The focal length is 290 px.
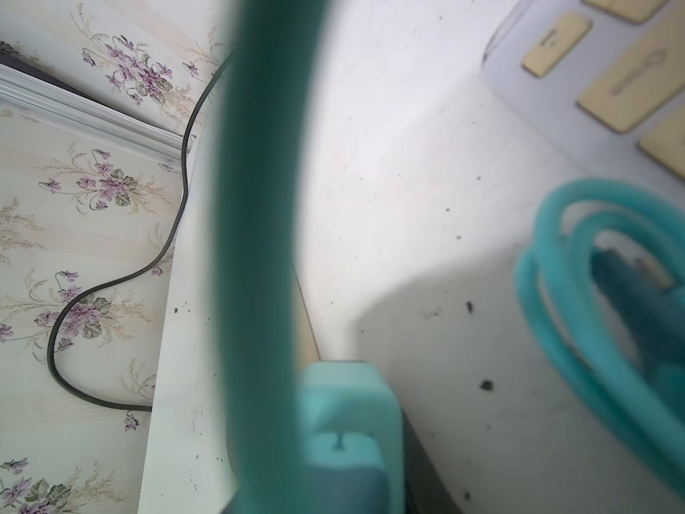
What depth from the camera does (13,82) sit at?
44.2 centimetres

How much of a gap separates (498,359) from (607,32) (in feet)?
0.269

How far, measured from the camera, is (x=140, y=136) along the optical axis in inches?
22.19

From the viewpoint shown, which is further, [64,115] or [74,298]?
[64,115]

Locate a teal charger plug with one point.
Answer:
[348, 401]

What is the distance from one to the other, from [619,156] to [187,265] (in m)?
0.437

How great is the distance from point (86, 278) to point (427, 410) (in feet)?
1.892

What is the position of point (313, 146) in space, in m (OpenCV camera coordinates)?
(-0.018, -0.064, 0.177)

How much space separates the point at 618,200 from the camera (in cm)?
6.4

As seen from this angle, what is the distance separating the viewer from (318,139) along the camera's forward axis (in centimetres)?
17.3

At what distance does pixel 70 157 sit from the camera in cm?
49.2

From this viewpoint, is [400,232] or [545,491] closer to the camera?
[545,491]

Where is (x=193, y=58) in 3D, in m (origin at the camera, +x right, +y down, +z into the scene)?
(-0.252, -0.313, 0.478)

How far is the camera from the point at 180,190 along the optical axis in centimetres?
60.7

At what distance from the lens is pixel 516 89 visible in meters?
0.088

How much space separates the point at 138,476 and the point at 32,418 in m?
0.160

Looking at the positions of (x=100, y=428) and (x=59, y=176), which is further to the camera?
(x=59, y=176)

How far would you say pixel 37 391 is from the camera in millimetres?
386
